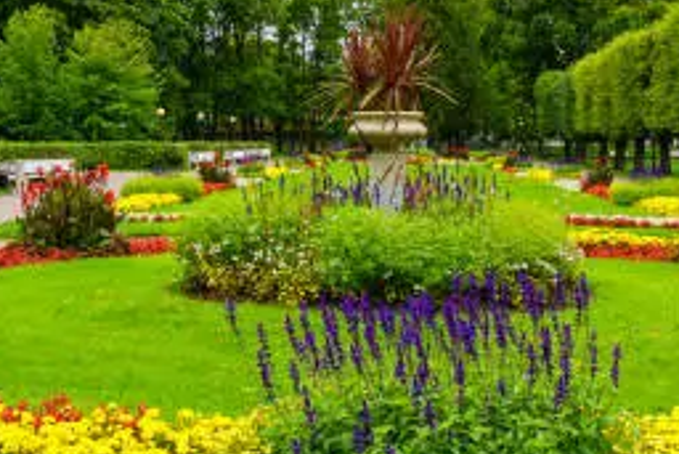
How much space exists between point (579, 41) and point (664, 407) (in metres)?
62.1

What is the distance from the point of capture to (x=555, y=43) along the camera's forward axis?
64969mm

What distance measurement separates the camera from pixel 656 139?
39.1m

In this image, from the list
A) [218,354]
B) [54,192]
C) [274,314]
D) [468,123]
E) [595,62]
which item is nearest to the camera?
[218,354]

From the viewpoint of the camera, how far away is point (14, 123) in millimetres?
42601

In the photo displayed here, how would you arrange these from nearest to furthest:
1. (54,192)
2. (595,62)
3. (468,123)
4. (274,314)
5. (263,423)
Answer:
(263,423)
(274,314)
(54,192)
(595,62)
(468,123)

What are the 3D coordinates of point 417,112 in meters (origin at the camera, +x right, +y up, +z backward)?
(1.13, 1.62, -13.90)

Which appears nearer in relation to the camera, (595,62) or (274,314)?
(274,314)

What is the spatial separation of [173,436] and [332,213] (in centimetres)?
582

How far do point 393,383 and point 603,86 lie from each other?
36.9 m

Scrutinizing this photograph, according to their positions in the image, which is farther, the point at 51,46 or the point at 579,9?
the point at 579,9

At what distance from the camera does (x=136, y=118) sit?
1738 inches

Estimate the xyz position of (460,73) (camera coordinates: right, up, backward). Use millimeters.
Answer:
(7592, 9612, -60927)

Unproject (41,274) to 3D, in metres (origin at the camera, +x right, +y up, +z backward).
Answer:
(-3.47, -0.56, -11.58)

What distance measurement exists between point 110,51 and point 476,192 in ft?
105

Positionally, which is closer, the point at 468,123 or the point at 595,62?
the point at 595,62

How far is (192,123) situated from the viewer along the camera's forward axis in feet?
225

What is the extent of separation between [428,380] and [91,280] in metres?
7.27

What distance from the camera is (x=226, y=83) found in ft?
203

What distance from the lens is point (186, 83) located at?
2344 inches

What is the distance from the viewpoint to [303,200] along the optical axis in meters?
11.9

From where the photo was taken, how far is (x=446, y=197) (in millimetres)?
12190

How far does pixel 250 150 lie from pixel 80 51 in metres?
11.5
